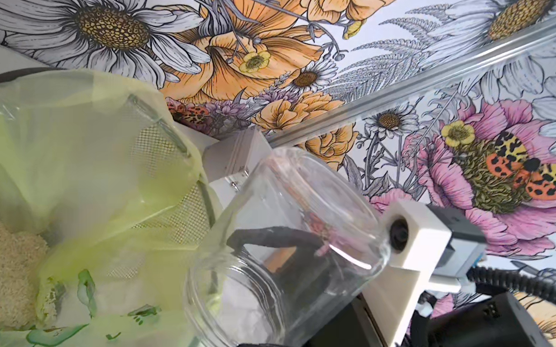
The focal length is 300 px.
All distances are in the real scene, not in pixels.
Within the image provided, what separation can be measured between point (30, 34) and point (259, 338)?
51.8cm

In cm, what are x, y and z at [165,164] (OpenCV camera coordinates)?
(-11.7, -0.8, 30.5)

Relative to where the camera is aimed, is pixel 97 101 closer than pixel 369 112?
Yes

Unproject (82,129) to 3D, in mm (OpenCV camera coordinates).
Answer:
(-163, -34, 238)

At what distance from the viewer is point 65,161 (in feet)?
0.844

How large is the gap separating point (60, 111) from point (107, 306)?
0.212 m

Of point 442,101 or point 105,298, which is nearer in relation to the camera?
point 105,298

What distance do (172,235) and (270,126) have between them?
2.025 feet

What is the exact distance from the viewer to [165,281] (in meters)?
0.299

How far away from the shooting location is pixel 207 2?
0.459m

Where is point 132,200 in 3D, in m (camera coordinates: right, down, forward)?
(-0.158, 0.028, 0.312)

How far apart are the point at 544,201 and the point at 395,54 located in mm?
414

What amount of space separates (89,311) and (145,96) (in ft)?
0.771

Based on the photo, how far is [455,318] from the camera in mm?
237

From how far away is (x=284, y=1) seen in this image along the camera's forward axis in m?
0.497

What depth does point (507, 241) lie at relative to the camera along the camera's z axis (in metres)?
0.703

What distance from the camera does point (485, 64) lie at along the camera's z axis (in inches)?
30.53

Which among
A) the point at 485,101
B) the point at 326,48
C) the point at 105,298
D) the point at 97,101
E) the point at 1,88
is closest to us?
the point at 1,88

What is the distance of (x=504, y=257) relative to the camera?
69.9 cm

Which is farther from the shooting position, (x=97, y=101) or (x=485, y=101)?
(x=485, y=101)

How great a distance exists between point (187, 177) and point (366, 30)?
46.8 centimetres

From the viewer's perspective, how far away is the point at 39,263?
1.088 feet

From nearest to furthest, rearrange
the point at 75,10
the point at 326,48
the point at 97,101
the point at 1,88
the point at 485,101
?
the point at 1,88, the point at 97,101, the point at 75,10, the point at 326,48, the point at 485,101
